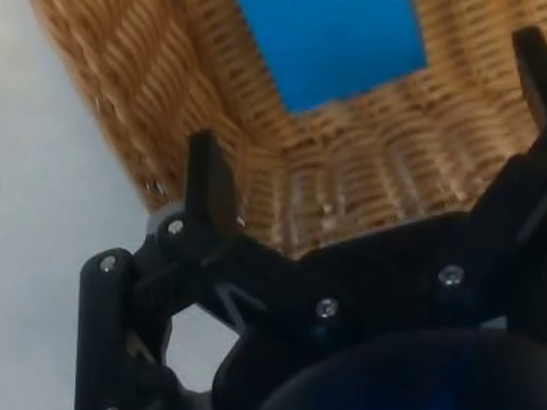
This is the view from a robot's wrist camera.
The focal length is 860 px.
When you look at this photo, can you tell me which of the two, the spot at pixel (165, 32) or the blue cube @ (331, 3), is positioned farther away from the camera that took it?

spot at pixel (165, 32)

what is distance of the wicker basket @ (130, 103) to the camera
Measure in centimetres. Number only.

30.9

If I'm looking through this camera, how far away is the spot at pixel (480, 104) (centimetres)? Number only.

34.8

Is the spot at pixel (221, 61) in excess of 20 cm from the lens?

Yes.

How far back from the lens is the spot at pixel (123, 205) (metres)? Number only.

0.407

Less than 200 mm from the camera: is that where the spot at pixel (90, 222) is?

No.

